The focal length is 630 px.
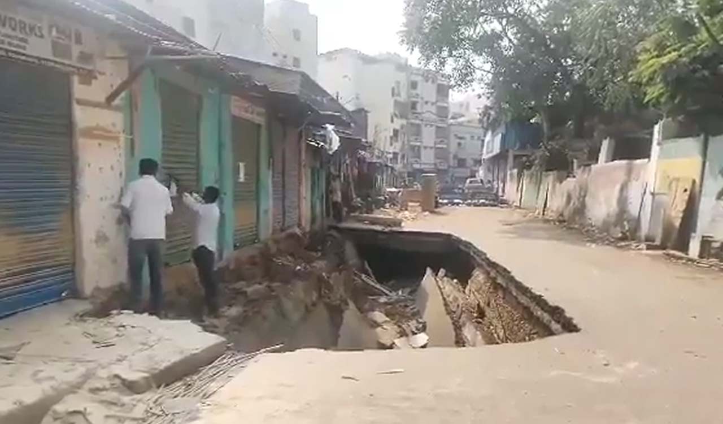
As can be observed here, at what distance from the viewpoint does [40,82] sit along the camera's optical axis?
573 centimetres

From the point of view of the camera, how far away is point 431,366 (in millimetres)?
4836

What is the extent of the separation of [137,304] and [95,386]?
281 centimetres

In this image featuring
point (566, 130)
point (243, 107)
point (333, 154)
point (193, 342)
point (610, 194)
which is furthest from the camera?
point (566, 130)

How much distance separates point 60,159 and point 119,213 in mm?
984

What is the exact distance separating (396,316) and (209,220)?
5552mm

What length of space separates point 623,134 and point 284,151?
13.0 m

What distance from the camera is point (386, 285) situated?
16.8m

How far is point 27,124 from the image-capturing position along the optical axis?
18.4 ft

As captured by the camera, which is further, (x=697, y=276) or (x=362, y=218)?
(x=362, y=218)

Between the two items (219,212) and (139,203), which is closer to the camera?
(139,203)

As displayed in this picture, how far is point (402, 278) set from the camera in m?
17.9

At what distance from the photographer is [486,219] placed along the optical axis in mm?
23594

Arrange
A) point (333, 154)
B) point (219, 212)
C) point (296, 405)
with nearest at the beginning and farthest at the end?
point (296, 405)
point (219, 212)
point (333, 154)

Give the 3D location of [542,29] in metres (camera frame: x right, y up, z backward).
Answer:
(7.25, 7.32, -25.14)

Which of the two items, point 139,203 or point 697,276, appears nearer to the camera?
point 139,203

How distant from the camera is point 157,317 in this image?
243 inches

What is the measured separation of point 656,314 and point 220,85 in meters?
6.79

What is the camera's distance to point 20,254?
18.2 feet

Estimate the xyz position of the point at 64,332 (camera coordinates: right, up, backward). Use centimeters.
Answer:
(-239, -97, -504)

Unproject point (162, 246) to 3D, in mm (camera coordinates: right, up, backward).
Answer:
(-2171, -373, -6840)

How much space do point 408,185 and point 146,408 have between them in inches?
1703

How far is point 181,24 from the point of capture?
99.4ft
